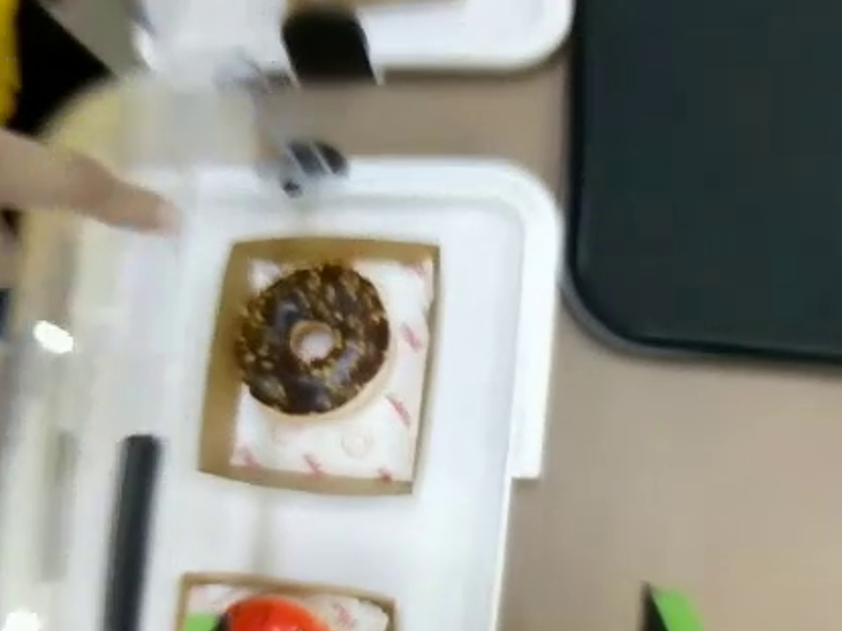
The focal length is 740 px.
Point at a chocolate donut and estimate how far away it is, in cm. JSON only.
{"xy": [319, 299], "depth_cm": 41.6}
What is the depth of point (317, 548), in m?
0.425
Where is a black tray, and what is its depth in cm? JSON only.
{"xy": [759, 193], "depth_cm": 40.4}
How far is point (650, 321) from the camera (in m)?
0.406
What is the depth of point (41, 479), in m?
0.442
